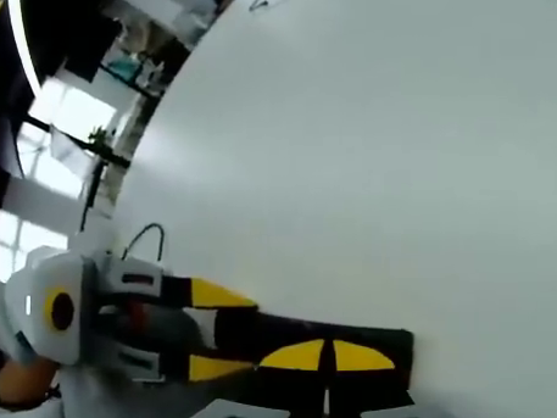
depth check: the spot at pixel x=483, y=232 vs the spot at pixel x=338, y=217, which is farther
the spot at pixel x=338, y=217
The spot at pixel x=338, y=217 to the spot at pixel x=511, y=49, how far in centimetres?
roughly 18.9 cm
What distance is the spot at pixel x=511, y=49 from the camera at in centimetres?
roughly 10.2 cm
